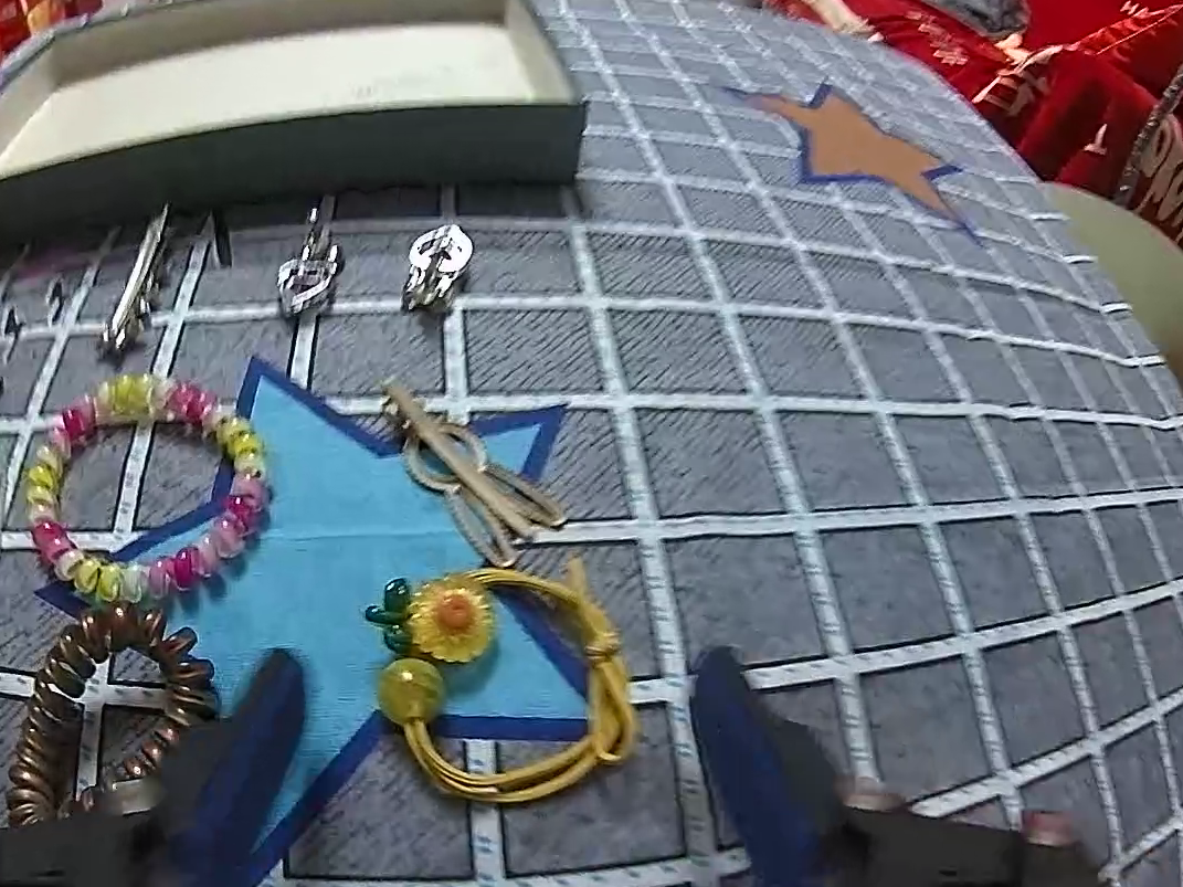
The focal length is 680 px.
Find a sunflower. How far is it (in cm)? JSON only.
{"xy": [450, 622], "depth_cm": 13.5}
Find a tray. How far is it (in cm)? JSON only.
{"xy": [363, 78], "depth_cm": 28.3}
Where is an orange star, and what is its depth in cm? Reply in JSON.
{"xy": [843, 144], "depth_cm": 29.0}
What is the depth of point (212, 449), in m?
0.166
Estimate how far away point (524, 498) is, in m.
0.162
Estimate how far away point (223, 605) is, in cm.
14.3
